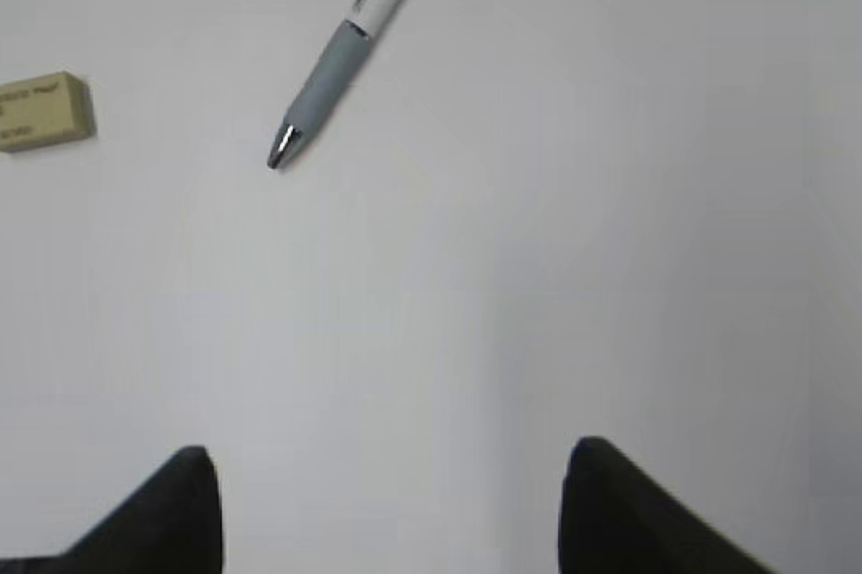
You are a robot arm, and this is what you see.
Operator: Tell me the horizontal and vertical moves to align the end effector with the pen.
Robot: 0.4 inches left and 2.1 inches up
Operator: Tell me the horizontal and vertical moves to align the end effector with the eraser.
Robot: 4.6 inches left and 1.3 inches up
Operator: Please estimate how far the eraser lies ahead of the gripper tips along its pointing axis.
Robot: 7.1 inches
